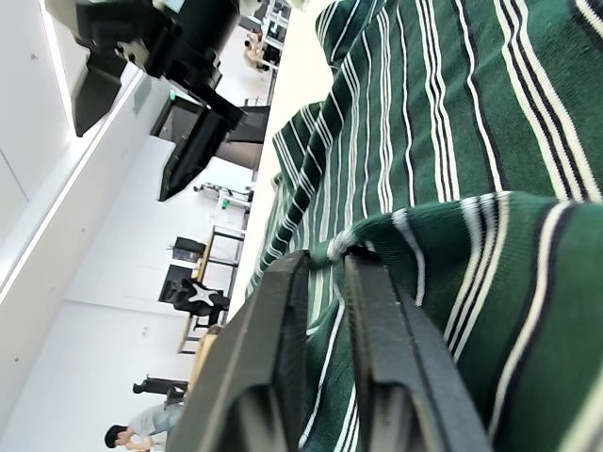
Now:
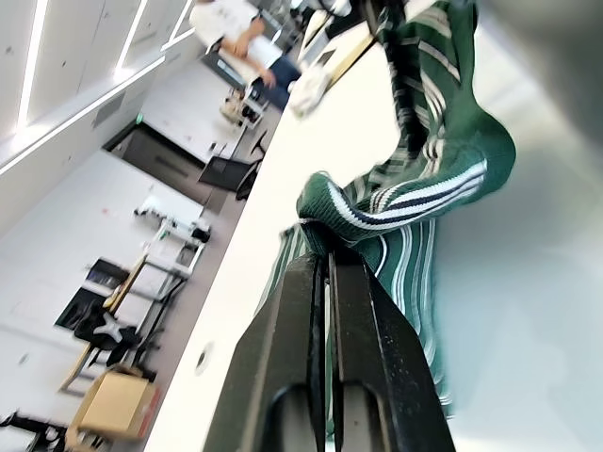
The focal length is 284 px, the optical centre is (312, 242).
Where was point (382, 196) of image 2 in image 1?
moved
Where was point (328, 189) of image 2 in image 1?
moved
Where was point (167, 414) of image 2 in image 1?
hidden
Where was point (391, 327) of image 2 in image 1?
on the gripper
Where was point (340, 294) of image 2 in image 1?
on the gripper
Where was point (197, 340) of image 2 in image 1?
hidden
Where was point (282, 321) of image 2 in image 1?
on the gripper
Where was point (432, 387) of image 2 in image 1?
on the gripper
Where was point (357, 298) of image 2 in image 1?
on the gripper
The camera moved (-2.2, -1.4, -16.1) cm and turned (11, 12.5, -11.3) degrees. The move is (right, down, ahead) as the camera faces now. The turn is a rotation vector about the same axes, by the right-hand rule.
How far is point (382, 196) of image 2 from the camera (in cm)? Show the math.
Match in image 1: it moved, so can't triangulate
Estimated depth ≈ 9.3 cm
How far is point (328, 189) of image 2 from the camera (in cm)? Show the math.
Match in image 1: it moved, so can't triangulate
Estimated depth ≈ 8.2 cm
